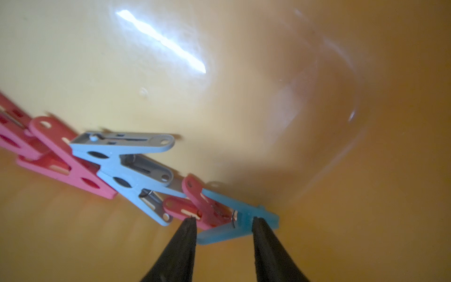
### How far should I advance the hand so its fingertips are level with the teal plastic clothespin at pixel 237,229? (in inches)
0.4 in.

